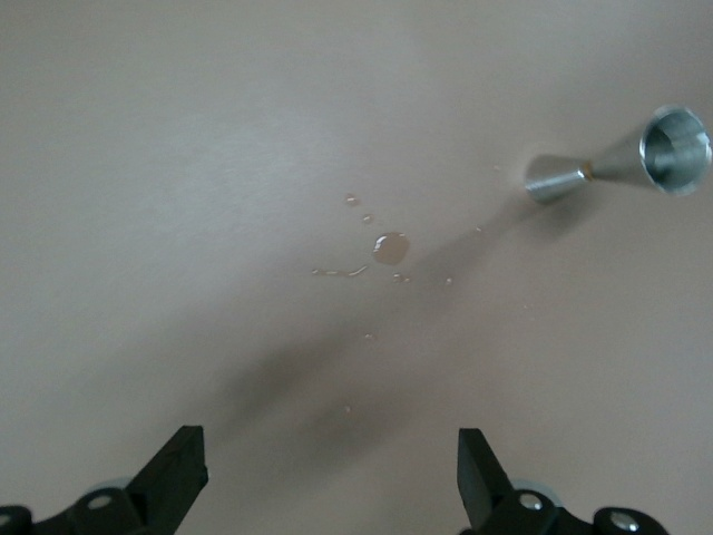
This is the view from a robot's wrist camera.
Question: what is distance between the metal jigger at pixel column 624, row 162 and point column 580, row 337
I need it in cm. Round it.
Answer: approx. 17 cm

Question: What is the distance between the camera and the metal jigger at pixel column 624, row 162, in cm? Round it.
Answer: approx. 25 cm

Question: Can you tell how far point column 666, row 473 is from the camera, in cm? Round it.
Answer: approx. 40 cm

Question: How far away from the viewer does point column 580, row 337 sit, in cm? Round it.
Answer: approx. 36 cm

